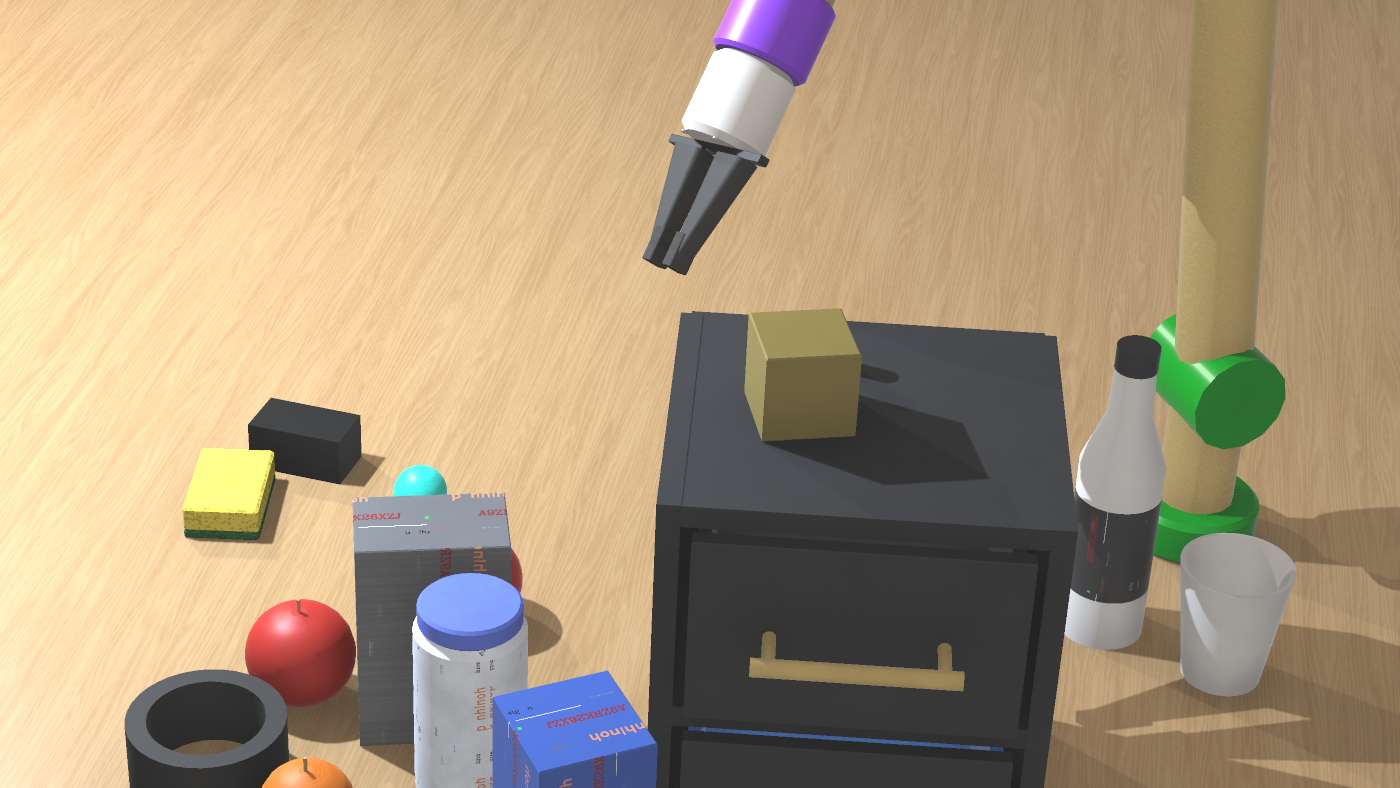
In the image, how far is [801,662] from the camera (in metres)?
1.542

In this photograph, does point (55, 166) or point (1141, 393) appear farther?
point (55, 166)

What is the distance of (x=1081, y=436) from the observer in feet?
7.183

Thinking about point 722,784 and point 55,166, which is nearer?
point 722,784

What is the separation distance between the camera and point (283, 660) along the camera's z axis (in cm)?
181.0

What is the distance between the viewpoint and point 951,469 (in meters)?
1.587

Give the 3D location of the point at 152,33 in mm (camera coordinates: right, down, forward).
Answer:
(-555, -366, 2785)

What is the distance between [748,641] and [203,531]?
0.592 metres

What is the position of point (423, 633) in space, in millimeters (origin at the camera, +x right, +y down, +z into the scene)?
(-171, 148, 1702)

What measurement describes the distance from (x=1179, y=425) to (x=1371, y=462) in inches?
9.68

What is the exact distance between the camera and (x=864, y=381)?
5.474ft

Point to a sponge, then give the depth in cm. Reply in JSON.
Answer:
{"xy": [229, 494], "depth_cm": 202.1}

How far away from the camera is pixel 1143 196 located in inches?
100.77

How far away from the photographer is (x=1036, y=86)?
2761mm

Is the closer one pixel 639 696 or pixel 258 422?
pixel 639 696

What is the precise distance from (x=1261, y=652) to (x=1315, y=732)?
0.065 m

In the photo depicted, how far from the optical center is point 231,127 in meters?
2.607

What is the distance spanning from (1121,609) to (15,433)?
2.819 ft
